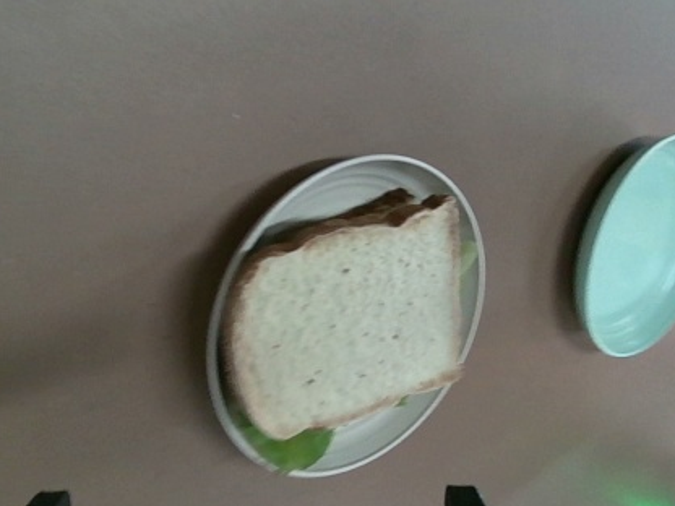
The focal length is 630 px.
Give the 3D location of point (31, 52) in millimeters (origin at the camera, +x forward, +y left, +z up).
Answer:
(252, 126, 83)

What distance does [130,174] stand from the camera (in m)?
0.290

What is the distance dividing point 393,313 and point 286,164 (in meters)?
0.118

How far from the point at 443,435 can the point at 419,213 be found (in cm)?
20.2

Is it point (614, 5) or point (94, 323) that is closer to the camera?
point (94, 323)

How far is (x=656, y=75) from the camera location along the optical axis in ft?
1.746

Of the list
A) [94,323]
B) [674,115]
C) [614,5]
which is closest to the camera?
[94,323]

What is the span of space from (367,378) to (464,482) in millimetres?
194

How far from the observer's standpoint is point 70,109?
0.267 m

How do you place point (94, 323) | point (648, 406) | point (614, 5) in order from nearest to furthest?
1. point (94, 323)
2. point (614, 5)
3. point (648, 406)

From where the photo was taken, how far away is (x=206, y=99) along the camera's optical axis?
304mm

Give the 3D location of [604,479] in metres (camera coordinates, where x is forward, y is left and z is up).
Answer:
(0.686, -0.287, -0.244)

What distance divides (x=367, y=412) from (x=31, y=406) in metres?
0.199

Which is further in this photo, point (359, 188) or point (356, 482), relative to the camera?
point (356, 482)

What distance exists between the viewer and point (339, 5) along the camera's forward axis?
33.6 cm

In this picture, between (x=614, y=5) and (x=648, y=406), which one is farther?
(x=648, y=406)

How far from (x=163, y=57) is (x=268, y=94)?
5.9 cm

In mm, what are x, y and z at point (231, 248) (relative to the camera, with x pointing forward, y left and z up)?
(334, 57, 2)

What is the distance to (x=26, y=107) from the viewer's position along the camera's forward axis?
0.257 m

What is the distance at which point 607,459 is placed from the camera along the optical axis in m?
0.678

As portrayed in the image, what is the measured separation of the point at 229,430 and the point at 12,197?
162 millimetres

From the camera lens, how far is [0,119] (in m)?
0.252

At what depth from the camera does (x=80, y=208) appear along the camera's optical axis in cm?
28.0
